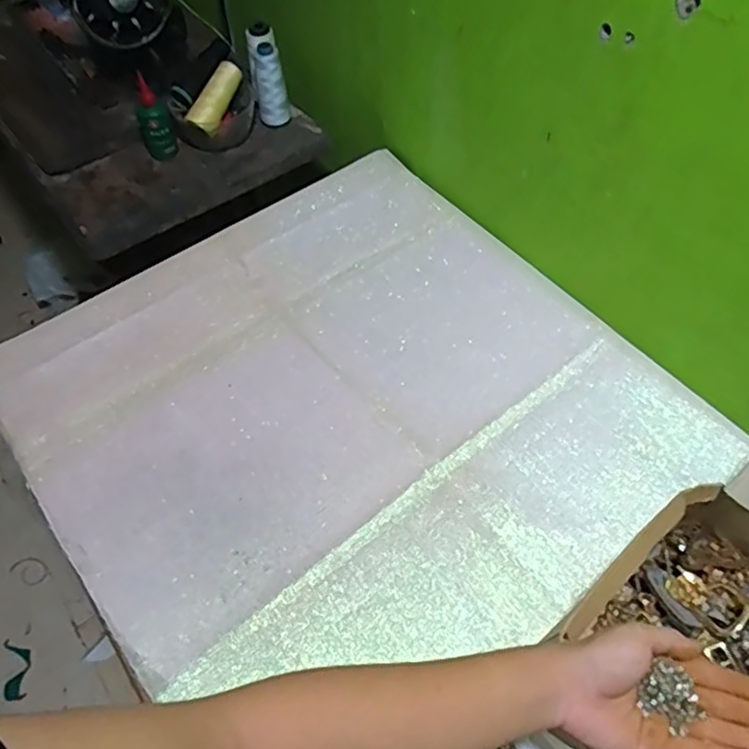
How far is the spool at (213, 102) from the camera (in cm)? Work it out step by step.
Edge pixels: (238, 66), (198, 127)
Actual size ≈ 10.5 cm
Size in pixels = sqrt((238 - 198)^2 + (127 - 66)^2) = 73 px
Focal length ≈ 620 px
Distance from the camera = focal length * actual size / size in pixels = 620 * 10.5 / 73 = 89.2 cm
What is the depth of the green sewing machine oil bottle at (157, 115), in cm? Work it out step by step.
Edge pixels: (137, 71), (167, 160)
Actual size ≈ 13.1 cm
Size in pixels = sqrt((167 - 137)^2 + (160 - 71)^2) = 94 px
Distance from the camera = focal length * actual size / size in pixels = 620 * 13.1 / 94 = 86.4 cm
